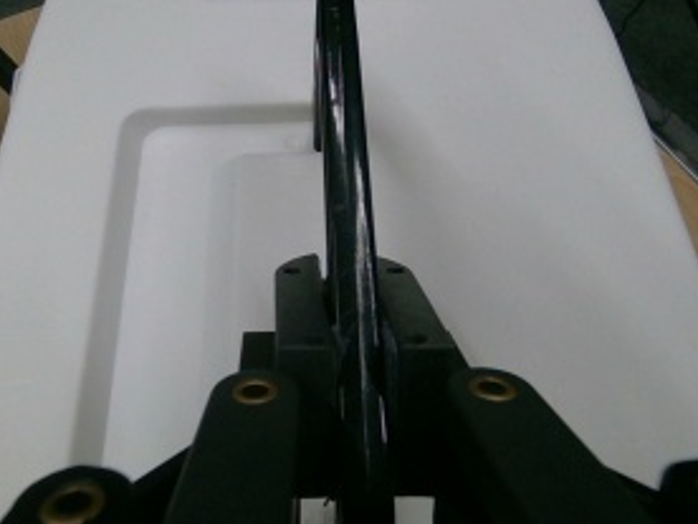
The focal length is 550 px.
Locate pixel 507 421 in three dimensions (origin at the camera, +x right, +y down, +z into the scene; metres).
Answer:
(0.018, 0.019, 0.066)

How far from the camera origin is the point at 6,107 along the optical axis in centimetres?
42.8

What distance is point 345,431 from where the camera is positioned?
78 millimetres

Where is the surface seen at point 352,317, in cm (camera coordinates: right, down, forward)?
(0.0, 0.9, 8.5)

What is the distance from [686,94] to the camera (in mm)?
1348

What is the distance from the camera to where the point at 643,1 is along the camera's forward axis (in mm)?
1445

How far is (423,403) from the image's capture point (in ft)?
0.254

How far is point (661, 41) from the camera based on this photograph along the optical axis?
4.655 feet

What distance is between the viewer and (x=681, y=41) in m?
1.420

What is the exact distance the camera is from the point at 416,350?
0.250 feet

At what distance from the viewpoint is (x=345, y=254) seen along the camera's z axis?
0.090 meters

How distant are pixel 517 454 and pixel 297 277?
0.167 feet

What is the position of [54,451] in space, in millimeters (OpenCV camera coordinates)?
(-69, 44, 121)
